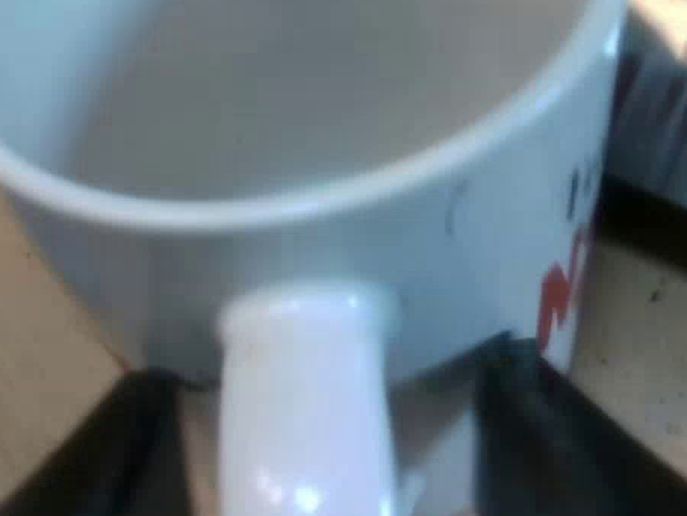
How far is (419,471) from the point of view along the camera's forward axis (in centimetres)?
13.2

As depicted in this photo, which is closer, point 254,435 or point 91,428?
point 254,435

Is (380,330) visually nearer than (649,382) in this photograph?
Yes

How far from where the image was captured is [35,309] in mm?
195

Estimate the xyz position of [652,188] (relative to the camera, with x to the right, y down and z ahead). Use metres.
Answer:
(0.051, -0.012, 0.156)

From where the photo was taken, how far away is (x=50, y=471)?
0.097 metres

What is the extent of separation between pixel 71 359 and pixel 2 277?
0.029 meters

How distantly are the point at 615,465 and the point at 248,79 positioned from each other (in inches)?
3.73

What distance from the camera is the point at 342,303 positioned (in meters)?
0.091

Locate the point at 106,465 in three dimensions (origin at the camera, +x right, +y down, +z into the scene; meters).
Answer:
(-0.025, 0.022, 0.098)

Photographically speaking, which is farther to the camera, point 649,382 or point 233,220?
point 649,382

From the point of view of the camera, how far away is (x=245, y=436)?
3.30 inches

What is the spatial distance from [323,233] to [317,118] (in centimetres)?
8.6

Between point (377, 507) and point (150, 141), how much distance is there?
9.0cm

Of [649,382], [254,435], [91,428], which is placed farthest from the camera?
[649,382]

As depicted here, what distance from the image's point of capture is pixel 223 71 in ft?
0.516

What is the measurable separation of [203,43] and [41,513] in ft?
0.285

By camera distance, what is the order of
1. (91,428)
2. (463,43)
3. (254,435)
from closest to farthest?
(254,435) < (91,428) < (463,43)

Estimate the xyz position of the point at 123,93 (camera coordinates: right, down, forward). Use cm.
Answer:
(-3.5, -2.6, 14.4)

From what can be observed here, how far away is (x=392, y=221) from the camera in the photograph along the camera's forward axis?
0.087 metres

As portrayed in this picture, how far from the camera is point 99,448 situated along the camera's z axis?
0.100 metres

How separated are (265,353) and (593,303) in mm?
106

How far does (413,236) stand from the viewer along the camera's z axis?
89 millimetres
